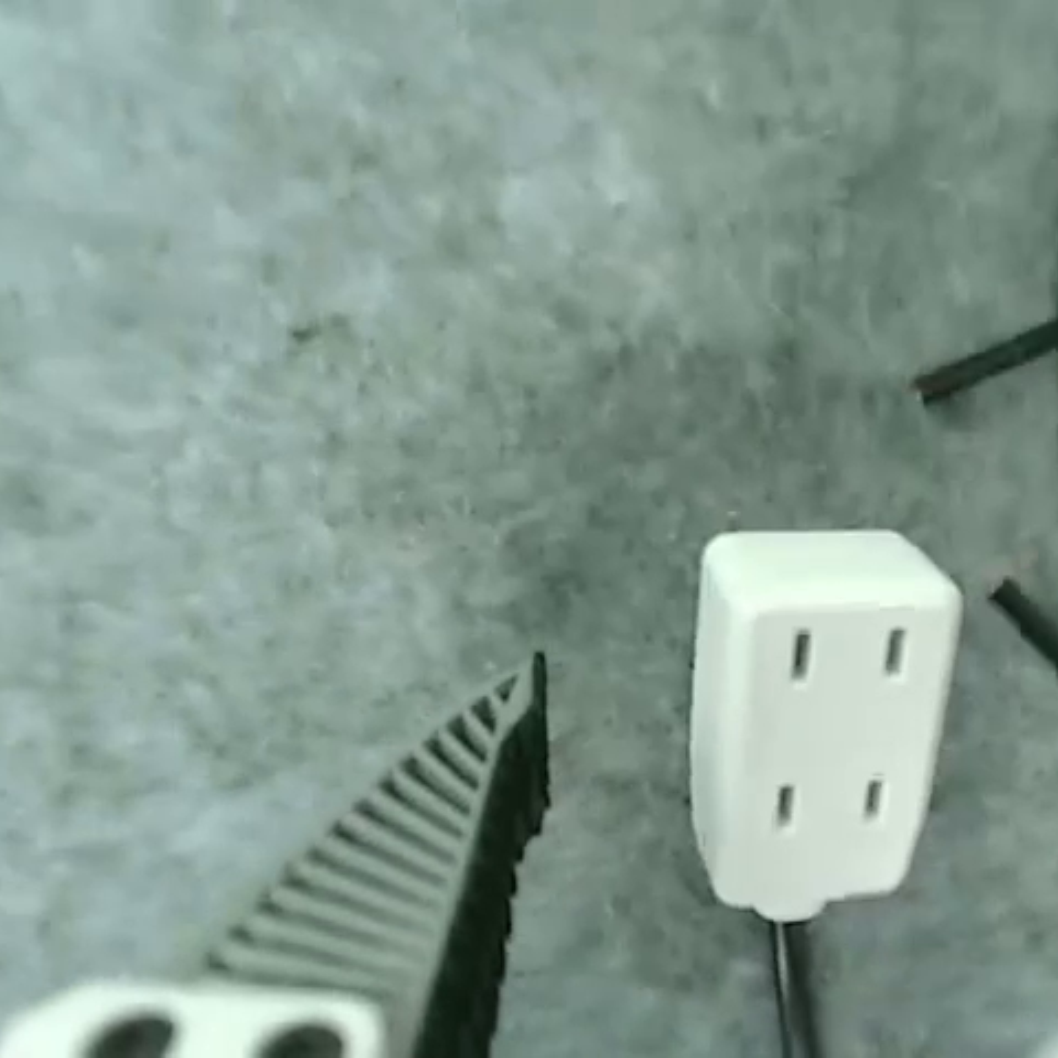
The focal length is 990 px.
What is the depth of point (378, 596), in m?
0.135
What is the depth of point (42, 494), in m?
0.127
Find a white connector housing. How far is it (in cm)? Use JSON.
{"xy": [827, 629], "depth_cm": 12.0}
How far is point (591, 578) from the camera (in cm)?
14.0
